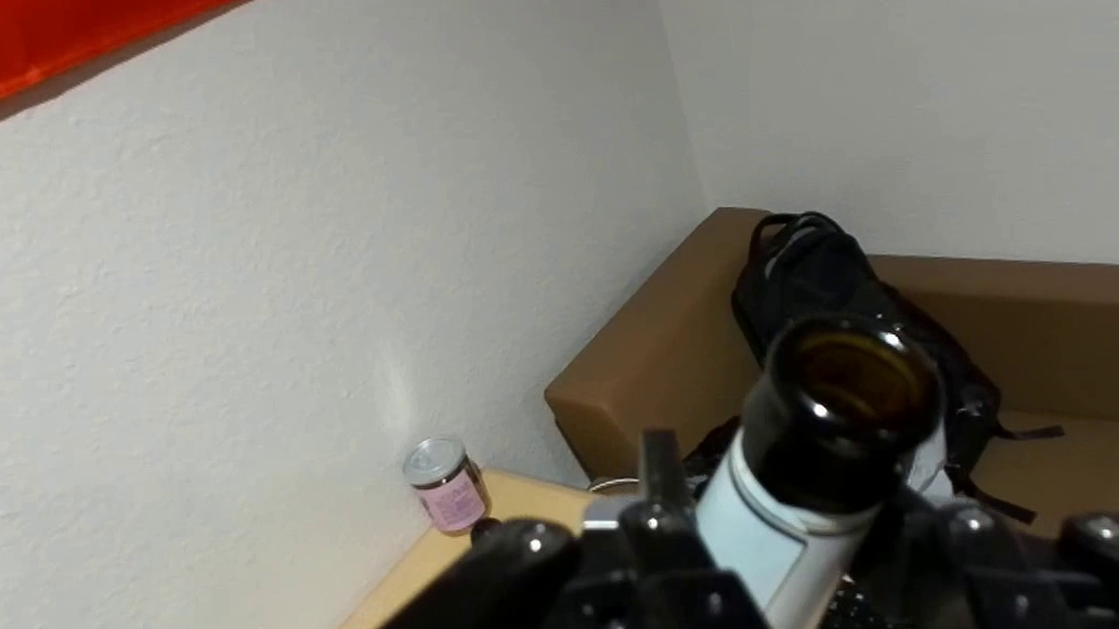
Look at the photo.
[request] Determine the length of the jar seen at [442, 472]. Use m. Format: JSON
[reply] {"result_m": 0.128}
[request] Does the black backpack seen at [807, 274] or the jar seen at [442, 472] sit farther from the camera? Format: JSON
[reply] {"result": "black backpack"}
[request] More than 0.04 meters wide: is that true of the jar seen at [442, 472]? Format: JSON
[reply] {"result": true}
